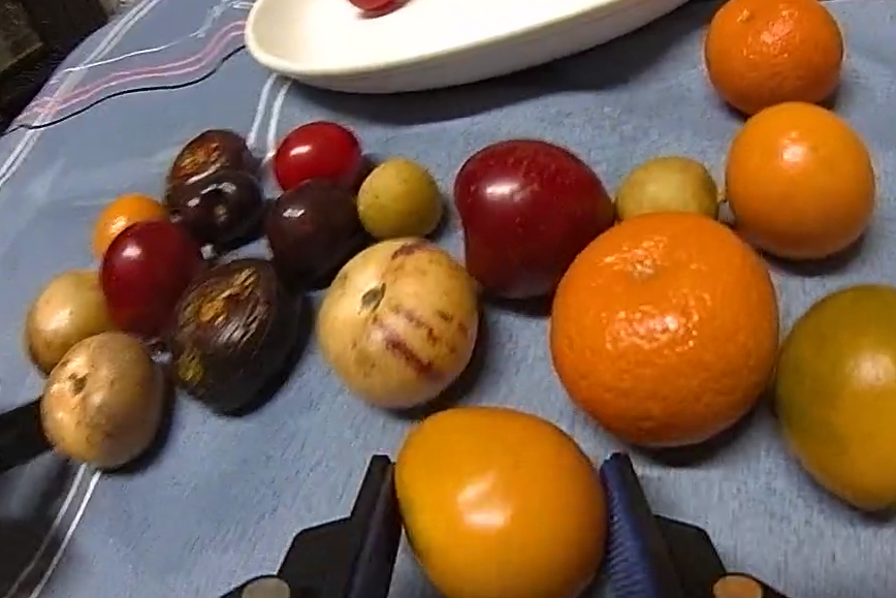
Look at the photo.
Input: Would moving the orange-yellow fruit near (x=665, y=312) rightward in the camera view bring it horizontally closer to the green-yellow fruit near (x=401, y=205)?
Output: no
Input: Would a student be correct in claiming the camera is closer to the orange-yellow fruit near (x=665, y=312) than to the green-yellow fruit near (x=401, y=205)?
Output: yes
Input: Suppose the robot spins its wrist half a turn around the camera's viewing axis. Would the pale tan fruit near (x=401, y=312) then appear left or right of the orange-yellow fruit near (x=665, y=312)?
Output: right
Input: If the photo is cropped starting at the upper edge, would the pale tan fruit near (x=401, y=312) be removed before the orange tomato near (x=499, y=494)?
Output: yes
